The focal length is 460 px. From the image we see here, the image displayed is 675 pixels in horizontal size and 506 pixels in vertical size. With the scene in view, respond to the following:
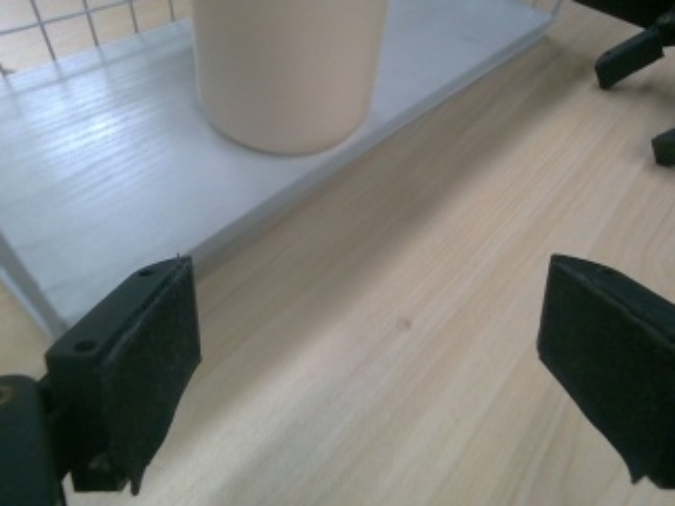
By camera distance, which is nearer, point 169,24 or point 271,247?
point 271,247

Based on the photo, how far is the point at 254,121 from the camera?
202 millimetres

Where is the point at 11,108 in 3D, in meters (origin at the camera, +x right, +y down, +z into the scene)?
(-0.155, -0.069, 0.212)

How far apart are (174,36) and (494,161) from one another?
20.0 centimetres

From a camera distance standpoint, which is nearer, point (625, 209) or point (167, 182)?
point (167, 182)

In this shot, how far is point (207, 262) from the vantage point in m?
0.189

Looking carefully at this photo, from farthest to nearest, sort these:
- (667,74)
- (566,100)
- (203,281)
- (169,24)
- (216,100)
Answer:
(667,74), (566,100), (169,24), (216,100), (203,281)

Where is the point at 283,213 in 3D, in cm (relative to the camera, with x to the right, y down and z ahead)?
(-2.5, -1.8, 21.2)

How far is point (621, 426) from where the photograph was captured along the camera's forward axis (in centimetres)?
7.4

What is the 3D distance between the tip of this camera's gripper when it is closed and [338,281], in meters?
0.078

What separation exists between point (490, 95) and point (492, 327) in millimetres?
179

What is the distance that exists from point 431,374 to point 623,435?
9.9cm

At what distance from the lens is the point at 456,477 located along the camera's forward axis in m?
0.149

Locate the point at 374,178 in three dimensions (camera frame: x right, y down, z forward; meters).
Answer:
(0.019, -0.038, 0.235)

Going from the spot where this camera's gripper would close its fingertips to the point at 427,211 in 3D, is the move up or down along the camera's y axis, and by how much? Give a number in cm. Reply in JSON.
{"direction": "up", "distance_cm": 2.8}

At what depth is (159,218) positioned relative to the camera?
0.183m

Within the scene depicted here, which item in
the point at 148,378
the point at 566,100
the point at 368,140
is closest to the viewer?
the point at 148,378

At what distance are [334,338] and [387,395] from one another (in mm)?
29

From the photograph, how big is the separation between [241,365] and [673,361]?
130mm

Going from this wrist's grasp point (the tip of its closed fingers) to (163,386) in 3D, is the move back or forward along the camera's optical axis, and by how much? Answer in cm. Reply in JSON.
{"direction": "back", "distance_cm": 3.3}

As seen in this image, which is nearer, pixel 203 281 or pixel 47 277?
pixel 47 277

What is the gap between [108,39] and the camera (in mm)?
277

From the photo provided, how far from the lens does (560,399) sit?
17.1 centimetres

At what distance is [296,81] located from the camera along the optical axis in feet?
0.615

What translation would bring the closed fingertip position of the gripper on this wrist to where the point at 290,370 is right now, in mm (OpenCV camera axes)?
(-24, 35, 51)

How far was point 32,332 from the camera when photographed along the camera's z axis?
16.0cm

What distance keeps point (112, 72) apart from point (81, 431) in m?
0.228
